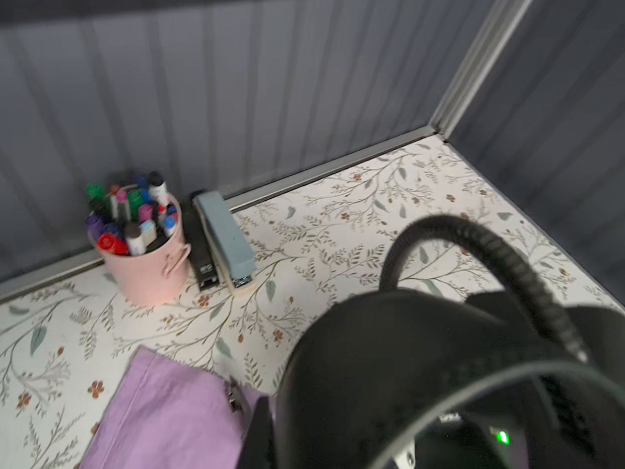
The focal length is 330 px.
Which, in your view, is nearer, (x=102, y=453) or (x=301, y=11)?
(x=102, y=453)

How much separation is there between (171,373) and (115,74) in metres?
0.307

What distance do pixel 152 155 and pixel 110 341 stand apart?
217 mm

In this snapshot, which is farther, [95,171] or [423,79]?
[423,79]

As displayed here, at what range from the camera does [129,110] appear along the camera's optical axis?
0.346 metres

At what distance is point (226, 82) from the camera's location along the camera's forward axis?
39.5cm

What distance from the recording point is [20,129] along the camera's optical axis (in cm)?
29.5

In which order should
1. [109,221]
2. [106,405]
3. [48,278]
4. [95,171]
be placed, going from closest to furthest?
1. [109,221]
2. [106,405]
3. [95,171]
4. [48,278]

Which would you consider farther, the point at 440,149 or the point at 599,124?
the point at 440,149

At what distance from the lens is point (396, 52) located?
0.540 metres

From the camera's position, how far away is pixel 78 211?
0.399 m

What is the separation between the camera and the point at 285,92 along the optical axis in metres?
0.461

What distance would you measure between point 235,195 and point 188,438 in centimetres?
34.0

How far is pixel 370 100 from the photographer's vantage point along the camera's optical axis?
0.591 meters

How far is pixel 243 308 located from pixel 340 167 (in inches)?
12.62

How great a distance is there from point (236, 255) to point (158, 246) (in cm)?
9.6

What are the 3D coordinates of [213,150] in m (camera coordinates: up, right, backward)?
(0.111, -0.142, -0.460)

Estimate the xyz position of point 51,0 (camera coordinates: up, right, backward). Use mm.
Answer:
(176, -210, -246)

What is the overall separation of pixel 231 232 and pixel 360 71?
0.310m

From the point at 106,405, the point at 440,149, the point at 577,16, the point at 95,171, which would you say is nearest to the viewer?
the point at 106,405

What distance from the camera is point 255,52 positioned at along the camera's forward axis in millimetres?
389

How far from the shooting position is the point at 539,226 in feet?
2.331

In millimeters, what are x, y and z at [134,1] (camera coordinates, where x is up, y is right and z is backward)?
(195, -160, -280)
